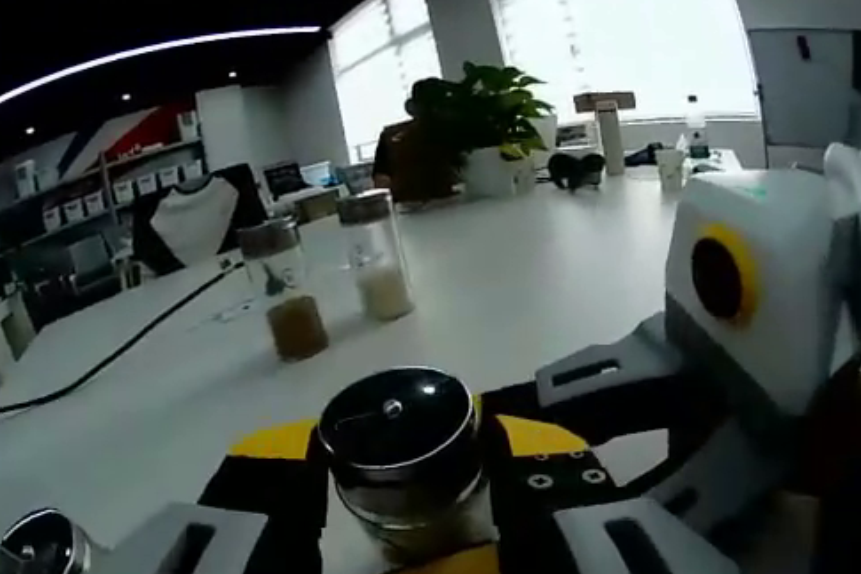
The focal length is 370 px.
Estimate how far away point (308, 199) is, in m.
3.315
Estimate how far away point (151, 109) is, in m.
3.947
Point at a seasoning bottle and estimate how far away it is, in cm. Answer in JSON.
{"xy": [270, 246], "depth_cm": 29.1}
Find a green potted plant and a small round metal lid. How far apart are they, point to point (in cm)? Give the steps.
Green potted plant: at (480, 118), depth: about 89.4 cm
Small round metal lid: at (366, 207), depth: about 33.6 cm
Gap across the image: about 37.5 cm
Depth gap = 89.4 - 33.6 = 55.8 cm
Distance = sqrt(gap across the image^2 + depth gap^2) = sqrt(37.5^2 + 55.8^2) = 67.2 cm
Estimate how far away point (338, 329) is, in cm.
36.4
